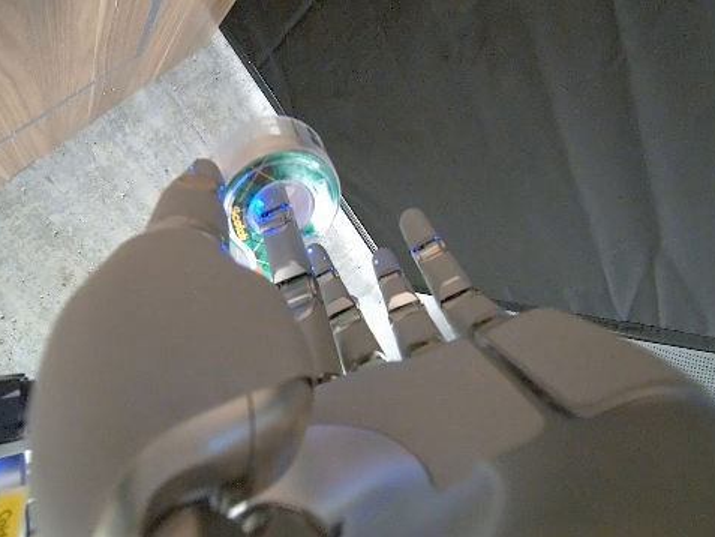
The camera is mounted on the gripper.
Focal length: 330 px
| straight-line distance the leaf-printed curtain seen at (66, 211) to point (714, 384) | Not in frame |
